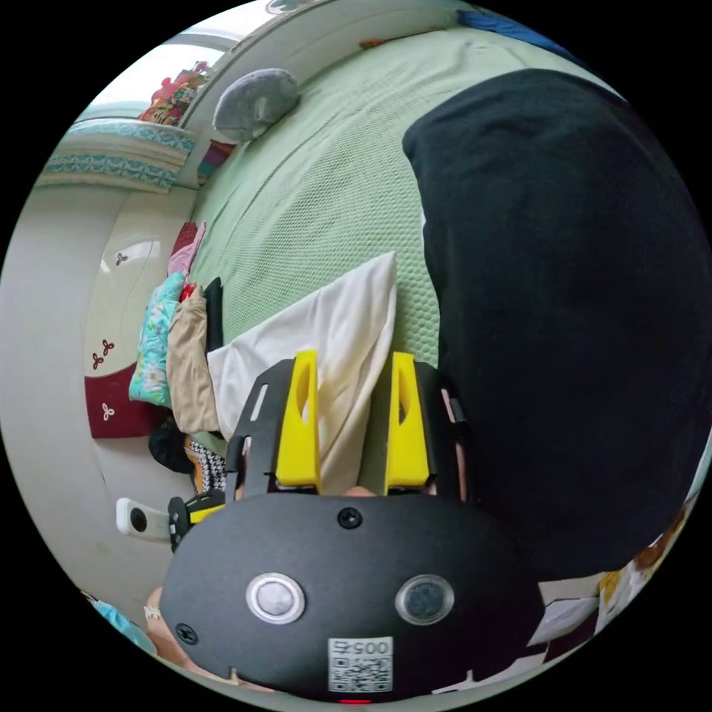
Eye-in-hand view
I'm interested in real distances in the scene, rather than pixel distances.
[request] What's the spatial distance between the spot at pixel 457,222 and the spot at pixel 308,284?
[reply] 24.2 centimeters
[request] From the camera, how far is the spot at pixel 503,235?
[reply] 8.3 centimeters
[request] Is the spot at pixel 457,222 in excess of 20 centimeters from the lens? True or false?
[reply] false
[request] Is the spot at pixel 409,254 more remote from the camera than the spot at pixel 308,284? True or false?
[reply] false
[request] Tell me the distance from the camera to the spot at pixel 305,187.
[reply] 30.7 centimeters
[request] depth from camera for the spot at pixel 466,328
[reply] 10.7 centimeters
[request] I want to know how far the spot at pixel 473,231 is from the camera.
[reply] 9.4 centimeters
